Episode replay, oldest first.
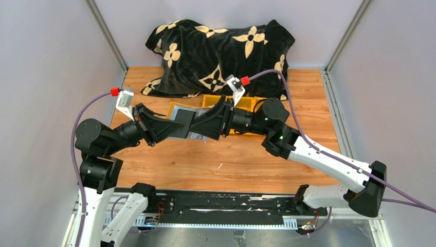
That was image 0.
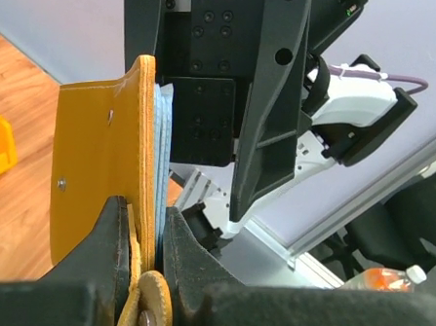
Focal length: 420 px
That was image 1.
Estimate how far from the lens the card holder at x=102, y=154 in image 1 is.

The distance from the camera to the card holder at x=102, y=154 in image 1 is 15.2 cm.

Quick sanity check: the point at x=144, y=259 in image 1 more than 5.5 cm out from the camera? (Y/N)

Y

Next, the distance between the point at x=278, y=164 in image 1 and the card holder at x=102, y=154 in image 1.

distance from the point at x=278, y=164 in image 1 to the card holder at x=102, y=154 in image 1 is roughly 10.4 cm

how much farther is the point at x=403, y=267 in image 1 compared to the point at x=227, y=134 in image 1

Along the optical axis, the point at x=403, y=267 in image 1 is offset behind the point at x=227, y=134 in image 1 by 215.4 cm.

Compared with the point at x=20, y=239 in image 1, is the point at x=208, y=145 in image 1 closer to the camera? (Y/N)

Y

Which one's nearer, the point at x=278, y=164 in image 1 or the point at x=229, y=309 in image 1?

Between the point at x=278, y=164 in image 1 and the point at x=229, y=309 in image 1, the one more in the foreground is the point at x=229, y=309 in image 1.

